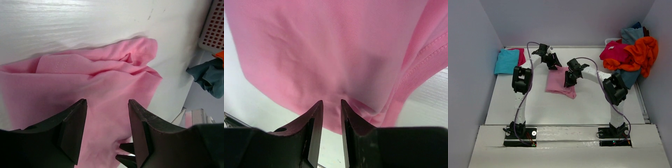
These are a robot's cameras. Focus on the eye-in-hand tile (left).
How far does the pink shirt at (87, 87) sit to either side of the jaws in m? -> left: 0.025 m
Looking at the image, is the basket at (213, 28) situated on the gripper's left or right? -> right
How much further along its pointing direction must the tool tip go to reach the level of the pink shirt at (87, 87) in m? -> 0.022 m
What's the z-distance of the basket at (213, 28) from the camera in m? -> 0.393 m
